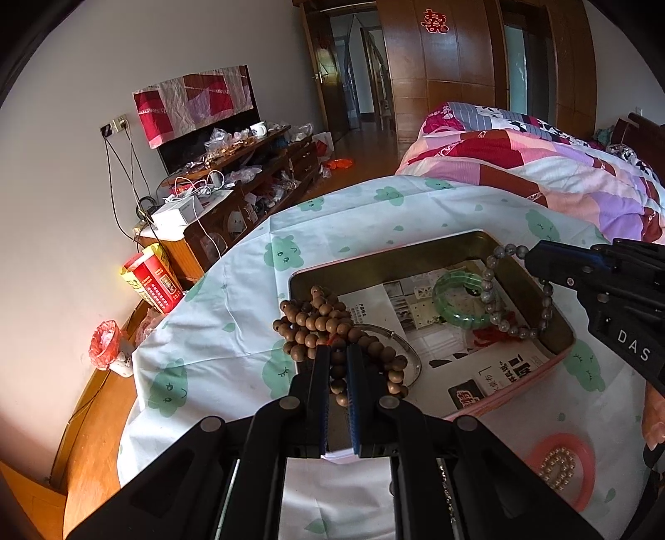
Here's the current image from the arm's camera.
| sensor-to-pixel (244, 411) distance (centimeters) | 17.0 |
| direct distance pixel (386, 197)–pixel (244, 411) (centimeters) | 32.6 |
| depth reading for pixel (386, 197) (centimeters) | 35.5 |
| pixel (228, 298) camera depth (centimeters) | 25.8 |
